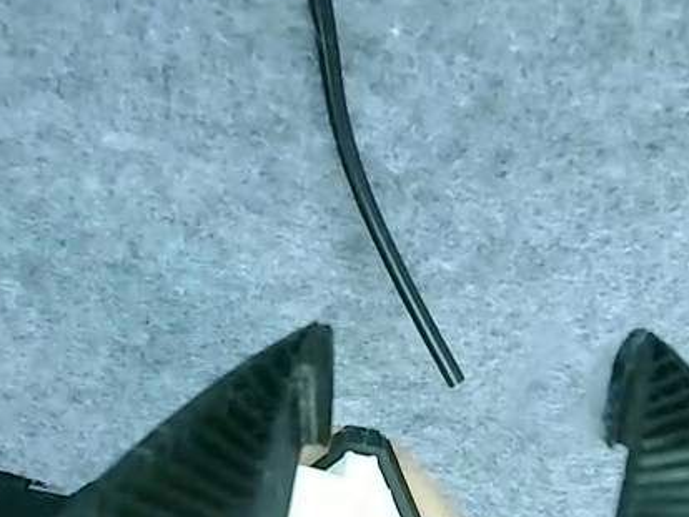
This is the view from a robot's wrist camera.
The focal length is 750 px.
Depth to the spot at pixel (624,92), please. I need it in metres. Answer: 0.17 metres
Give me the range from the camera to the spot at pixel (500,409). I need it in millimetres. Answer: 227 millimetres
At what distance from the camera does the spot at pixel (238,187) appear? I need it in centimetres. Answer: 19 centimetres
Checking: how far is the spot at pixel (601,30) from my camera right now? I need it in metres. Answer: 0.16 metres
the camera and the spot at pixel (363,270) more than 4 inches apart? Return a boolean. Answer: true
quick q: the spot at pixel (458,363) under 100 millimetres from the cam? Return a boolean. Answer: false
